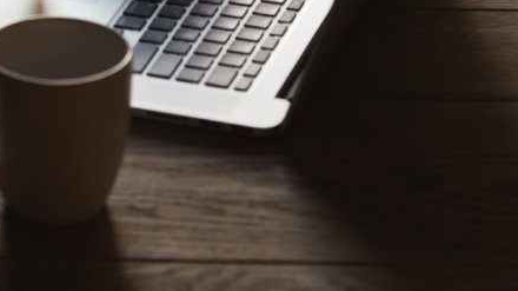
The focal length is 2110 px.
3D distance between the spot at pixel (372, 144) and the white ceramic mug at pixel (50, 117) (inches): 8
3D distance between the spot at pixel (193, 21) and the spot at pixel (259, 229) (inches): 7
the white ceramic mug at pixel (50, 117) camera range (inches): 42
camera depth of the spot at pixel (341, 176) (inches): 45
lens-to-spot at pixel (372, 144) distance (inches): 46
viewer distance to the spot at pixel (259, 229) (inches): 44
